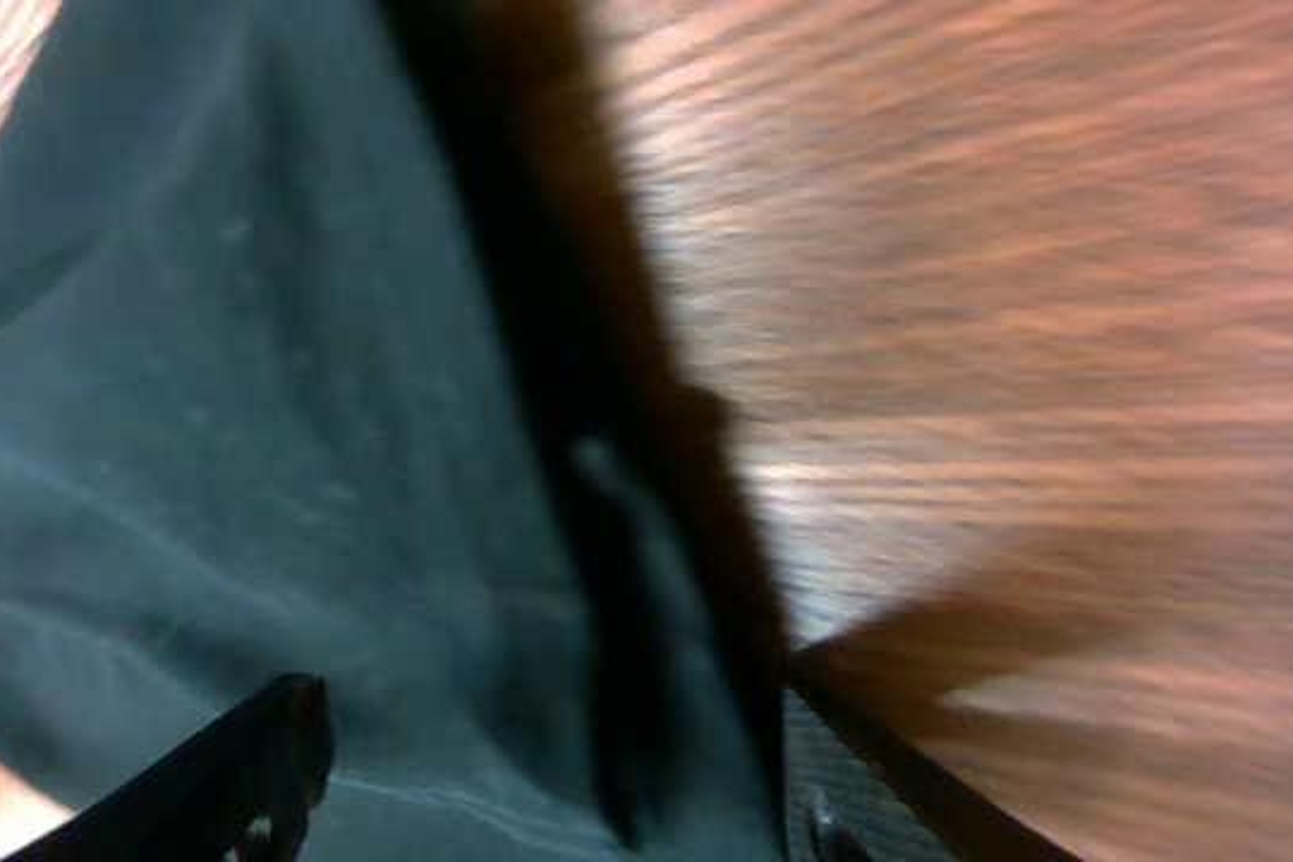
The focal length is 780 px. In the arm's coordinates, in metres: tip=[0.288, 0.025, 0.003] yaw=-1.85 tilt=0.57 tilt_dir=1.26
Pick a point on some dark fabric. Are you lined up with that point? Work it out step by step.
Dark fabric: pixel (207, 470)
Spot straight below the gripper: (602, 656)
Offset right in the image ~ -0.084 m
Offset up in the image ~ 0.006 m
Image right, in the arm's axes = (cos(yaw), sin(yaw)) = (cos(-1.85), sin(-1.85)) = (-0.276, -0.961)
Image up, in the arm's axes = (-sin(yaw), cos(yaw)) = (0.961, -0.276)
Move = offset right * image right + offset up * image up = -0.084 * (-0.276, -0.961) + 0.006 * (0.961, -0.276) = (0.029, 0.079) m
New position = tip + move = (0.288, 0.025) + (0.029, 0.079) = (0.317, 0.104) m
Distance to move = sqrt(0.029**2 + 0.079**2) = 0.084 m
Lined up (within 0.02 m)? 0.084 >= 0.02, so no
